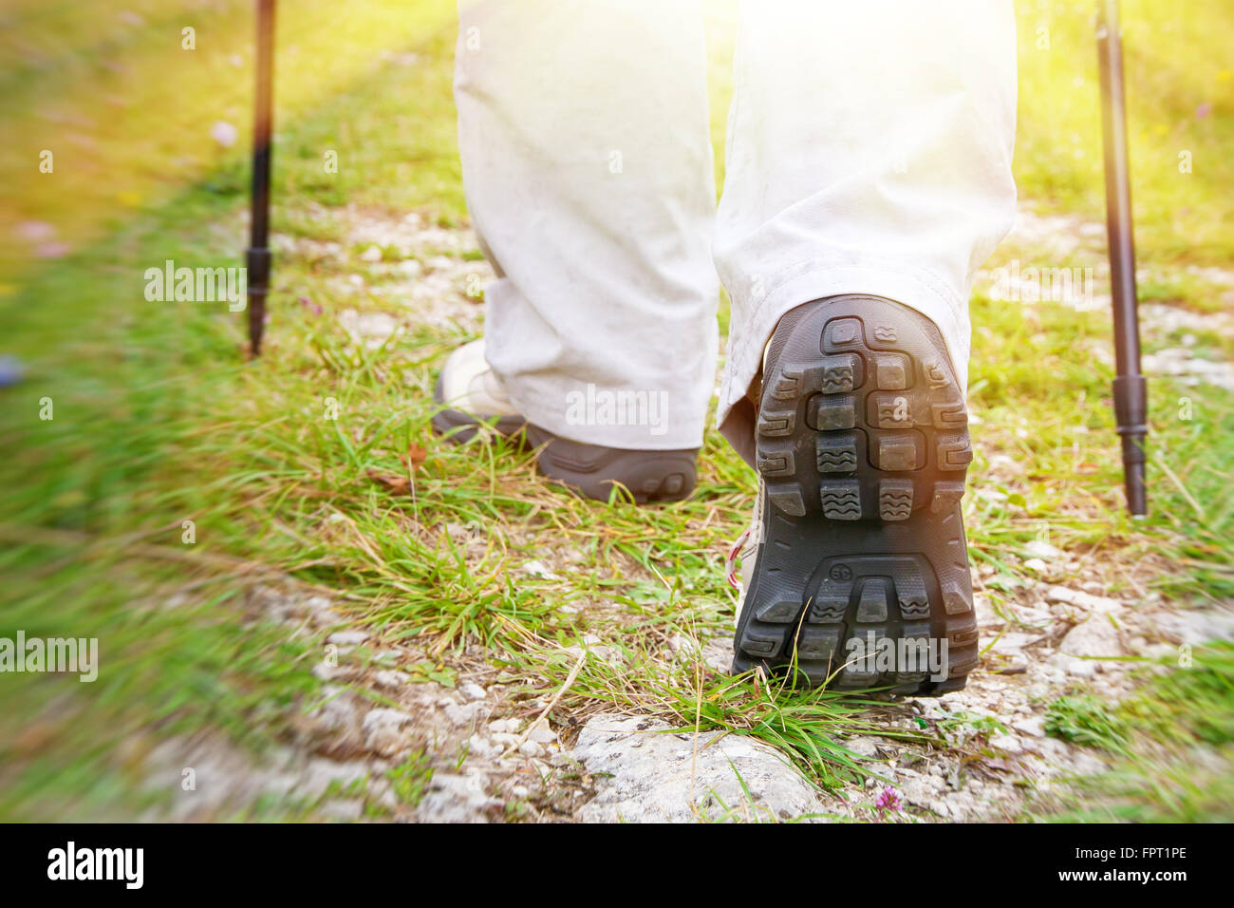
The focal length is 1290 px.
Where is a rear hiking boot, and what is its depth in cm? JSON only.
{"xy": [859, 506], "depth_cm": 55.2}
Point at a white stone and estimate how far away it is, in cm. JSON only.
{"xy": [686, 777], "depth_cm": 55.7}
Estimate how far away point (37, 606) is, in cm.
57.3
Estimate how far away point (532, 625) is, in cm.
68.9
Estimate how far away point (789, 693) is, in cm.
60.3
